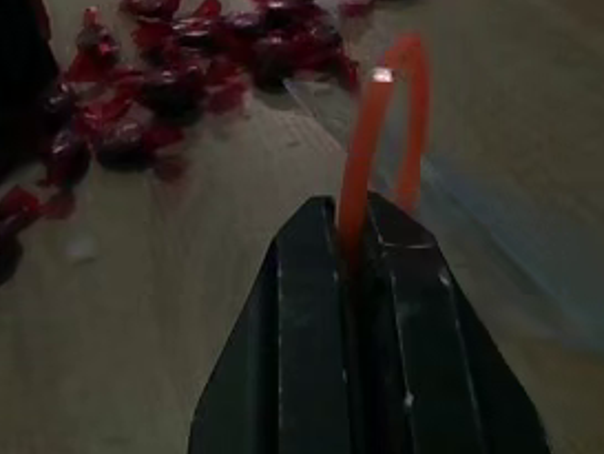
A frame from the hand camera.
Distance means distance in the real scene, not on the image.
* **distance between the point at (266, 40) and the point at (478, 410):** 12.7 in
* **the point at (478, 410)/the point at (98, 393) closer to camera:** the point at (478, 410)
* **the point at (113, 260) camera distance:** 12.5 in
* **the point at (266, 40) z-depth:** 15.0 in
* **depth to the point at (169, 233):** 12.7 in
* **depth to the point at (14, 147):** 14.7 in
* **point-to-point distance the point at (113, 260)–the point at (14, 147):** 3.6 in
* **lens-to-point at (69, 204) distance:** 13.5 in
